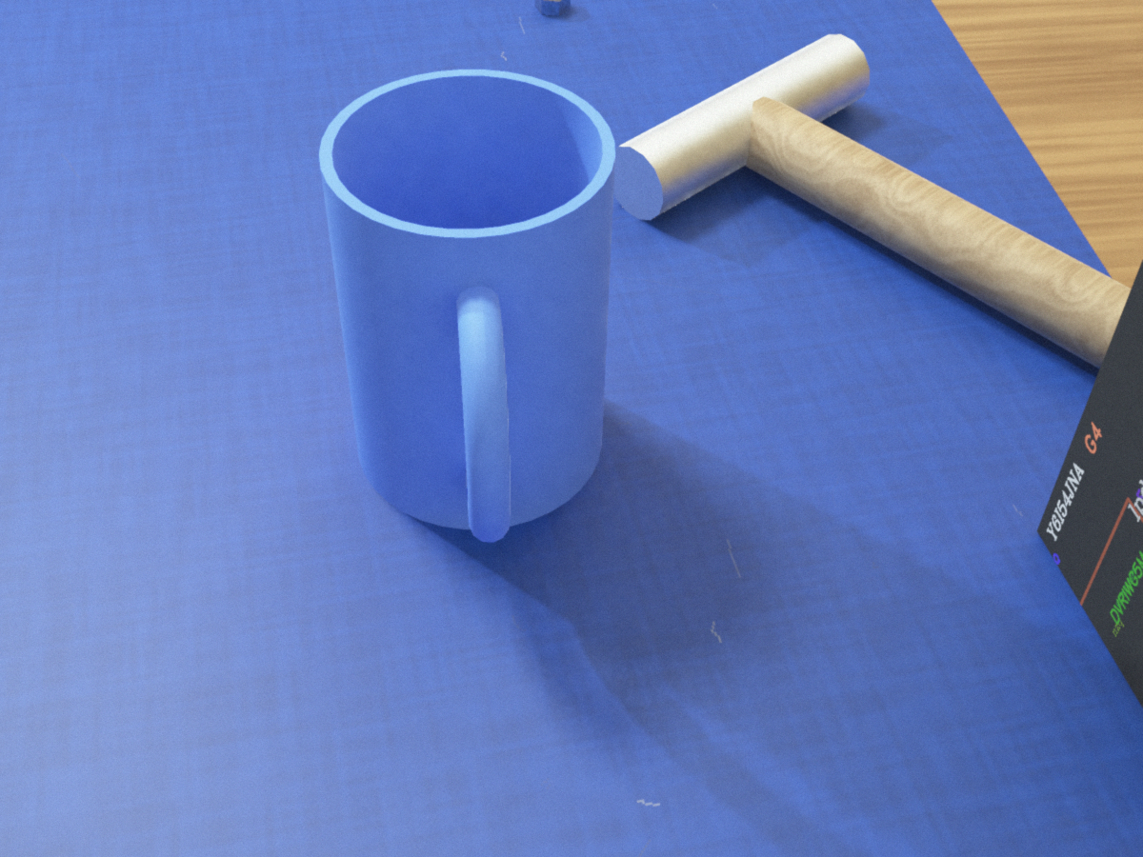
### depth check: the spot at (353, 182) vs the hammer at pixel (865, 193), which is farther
The hammer at pixel (865, 193)

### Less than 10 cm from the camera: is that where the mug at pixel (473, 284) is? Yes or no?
No

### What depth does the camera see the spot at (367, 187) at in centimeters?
Roughly 36.0 cm

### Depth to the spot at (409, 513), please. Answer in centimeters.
Roughly 38.1 cm

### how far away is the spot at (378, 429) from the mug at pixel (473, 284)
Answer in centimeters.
Roughly 6.4 cm

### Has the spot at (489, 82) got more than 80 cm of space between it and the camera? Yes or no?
No

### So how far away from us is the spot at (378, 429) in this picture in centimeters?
Roughly 36.5 cm

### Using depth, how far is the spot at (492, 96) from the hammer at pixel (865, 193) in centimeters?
Roughly 15.2 cm

